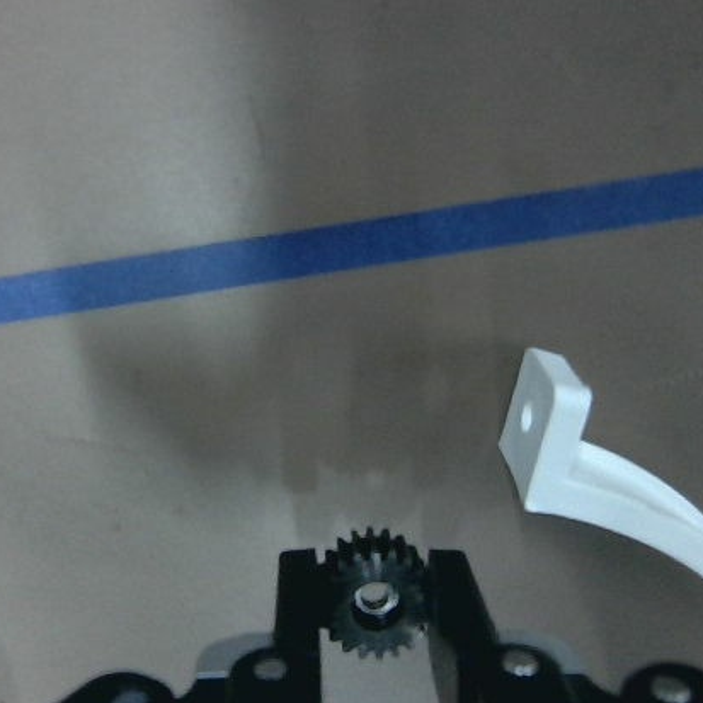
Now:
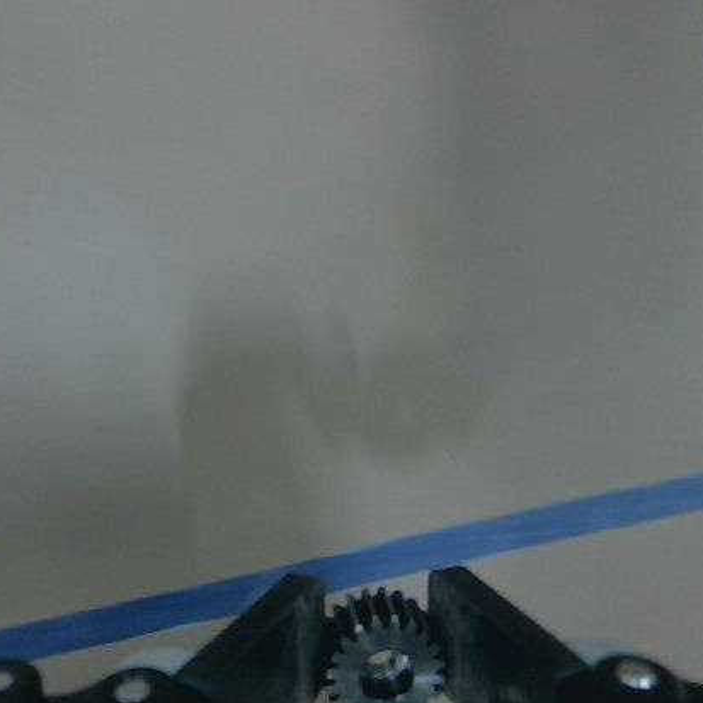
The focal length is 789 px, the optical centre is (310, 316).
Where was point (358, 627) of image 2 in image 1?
on the gripper
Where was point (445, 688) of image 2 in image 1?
on the gripper
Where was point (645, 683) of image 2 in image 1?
on the gripper
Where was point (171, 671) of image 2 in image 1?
on the gripper
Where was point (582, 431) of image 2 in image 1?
out of view
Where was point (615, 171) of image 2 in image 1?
out of view
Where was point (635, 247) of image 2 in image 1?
out of view
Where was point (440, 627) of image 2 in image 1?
on the gripper
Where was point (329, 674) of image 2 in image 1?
on the gripper
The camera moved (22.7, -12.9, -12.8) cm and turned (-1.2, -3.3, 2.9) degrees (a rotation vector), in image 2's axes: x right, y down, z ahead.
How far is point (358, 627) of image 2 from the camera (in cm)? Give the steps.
Same point in image 1: it moves with the camera, so can't triangulate
Depth by eye ≈ 12.6 cm
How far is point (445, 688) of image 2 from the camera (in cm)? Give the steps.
Same point in image 1: it moves with the camera, so can't triangulate
Depth by eye ≈ 10.8 cm
